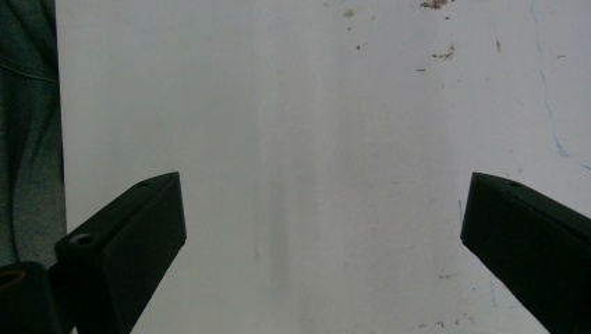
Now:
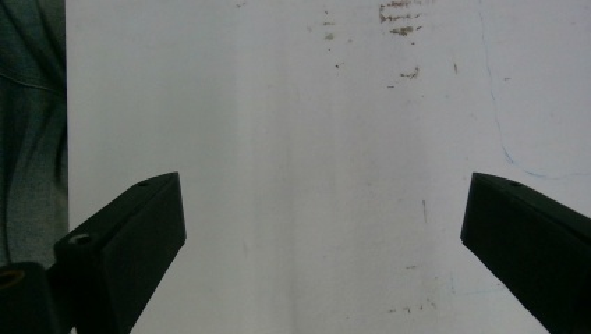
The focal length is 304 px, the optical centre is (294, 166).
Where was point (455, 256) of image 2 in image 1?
hidden
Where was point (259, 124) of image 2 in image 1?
[271, 115]
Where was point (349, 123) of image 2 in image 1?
[372, 112]
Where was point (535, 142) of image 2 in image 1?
out of view
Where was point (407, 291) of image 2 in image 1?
[440, 303]
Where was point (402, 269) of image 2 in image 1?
[433, 278]
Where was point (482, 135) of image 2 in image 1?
[530, 124]
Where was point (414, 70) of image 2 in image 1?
[449, 49]
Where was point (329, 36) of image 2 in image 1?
[349, 13]
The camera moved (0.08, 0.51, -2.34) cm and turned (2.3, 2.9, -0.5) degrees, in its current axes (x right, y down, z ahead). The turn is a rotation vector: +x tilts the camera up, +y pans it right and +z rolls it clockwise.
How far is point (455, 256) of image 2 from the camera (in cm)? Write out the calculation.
Match in image 1: hidden, so can't triangulate
Depth by eye ~ 20.6 cm
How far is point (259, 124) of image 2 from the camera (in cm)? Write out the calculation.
Match in image 1: (271, 115)
Lens distortion: small
Without the rotation = (271, 115) rotated by (-2.3, -2.9, 0.5) degrees = (256, 127)
Shift in x = 256 - 259 = -3 px, too small to triangulate
Depth by eye ~ 20.9 cm
